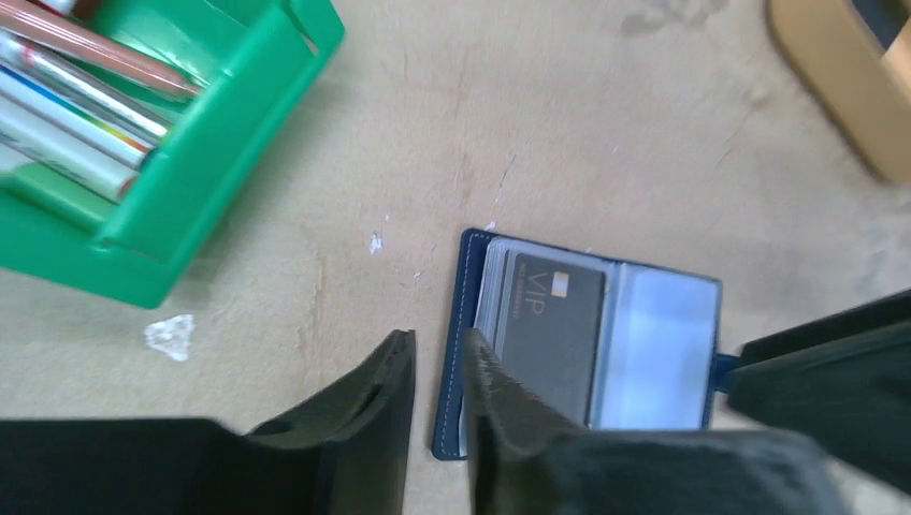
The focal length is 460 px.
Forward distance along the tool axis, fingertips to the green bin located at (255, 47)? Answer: 0.067 meters.
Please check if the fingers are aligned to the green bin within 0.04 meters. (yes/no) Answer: No.
